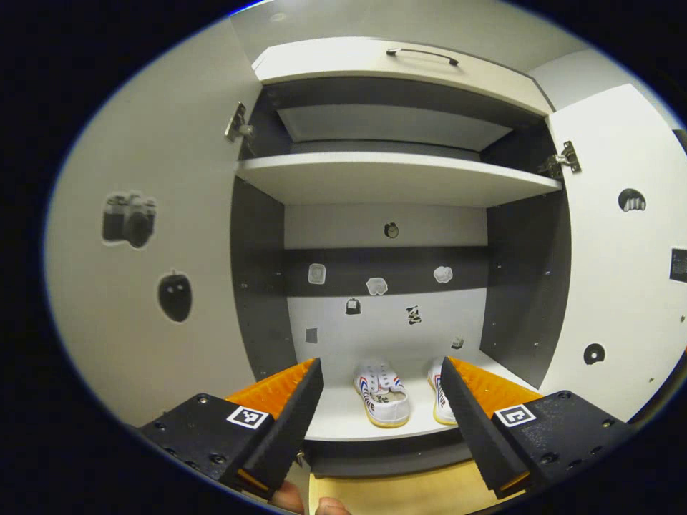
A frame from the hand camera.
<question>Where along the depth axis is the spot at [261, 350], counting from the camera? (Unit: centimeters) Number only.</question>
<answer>30.0</answer>
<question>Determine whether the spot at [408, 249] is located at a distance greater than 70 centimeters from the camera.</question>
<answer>No.</answer>
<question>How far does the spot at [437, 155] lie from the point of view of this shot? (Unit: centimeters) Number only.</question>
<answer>45.2</answer>
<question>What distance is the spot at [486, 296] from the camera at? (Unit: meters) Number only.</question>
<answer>0.449</answer>
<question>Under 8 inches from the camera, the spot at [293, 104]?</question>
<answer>No.</answer>
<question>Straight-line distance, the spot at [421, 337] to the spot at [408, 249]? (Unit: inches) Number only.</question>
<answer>9.2</answer>
